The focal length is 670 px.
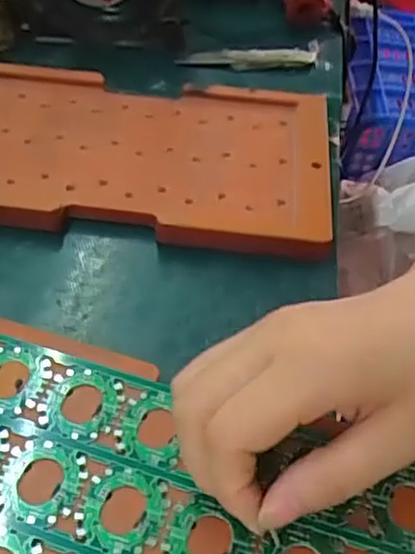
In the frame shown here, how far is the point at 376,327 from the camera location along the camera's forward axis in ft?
0.747

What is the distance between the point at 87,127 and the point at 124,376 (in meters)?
0.195

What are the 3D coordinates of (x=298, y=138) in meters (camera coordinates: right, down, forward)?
(0.055, -0.084, 0.429)

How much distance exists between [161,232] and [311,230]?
0.080 m

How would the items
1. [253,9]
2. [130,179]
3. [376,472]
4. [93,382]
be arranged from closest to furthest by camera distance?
1. [376,472]
2. [93,382]
3. [130,179]
4. [253,9]

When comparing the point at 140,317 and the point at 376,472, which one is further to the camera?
the point at 140,317

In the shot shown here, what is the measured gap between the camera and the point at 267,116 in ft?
1.453

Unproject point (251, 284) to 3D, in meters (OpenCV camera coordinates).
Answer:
(0.023, 0.004, 0.363)

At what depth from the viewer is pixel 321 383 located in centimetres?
21.4

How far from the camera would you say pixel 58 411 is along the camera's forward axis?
0.272 metres

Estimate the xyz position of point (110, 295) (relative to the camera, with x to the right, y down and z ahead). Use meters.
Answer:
(-0.050, 0.010, 0.342)

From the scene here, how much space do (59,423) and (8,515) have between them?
44 mm

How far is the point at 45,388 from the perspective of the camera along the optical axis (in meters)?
0.280

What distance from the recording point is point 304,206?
384 millimetres

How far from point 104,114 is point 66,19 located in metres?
0.111

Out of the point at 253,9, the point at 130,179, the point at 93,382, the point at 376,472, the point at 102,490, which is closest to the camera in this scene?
the point at 376,472

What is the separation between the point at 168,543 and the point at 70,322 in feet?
0.425

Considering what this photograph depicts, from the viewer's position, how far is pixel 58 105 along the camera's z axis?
1.425ft

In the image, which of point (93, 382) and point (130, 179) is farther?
point (130, 179)

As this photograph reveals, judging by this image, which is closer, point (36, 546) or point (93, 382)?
point (36, 546)

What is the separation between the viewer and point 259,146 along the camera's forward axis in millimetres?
422

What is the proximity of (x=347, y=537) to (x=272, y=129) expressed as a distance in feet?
0.879

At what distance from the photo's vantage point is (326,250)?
1.208 ft
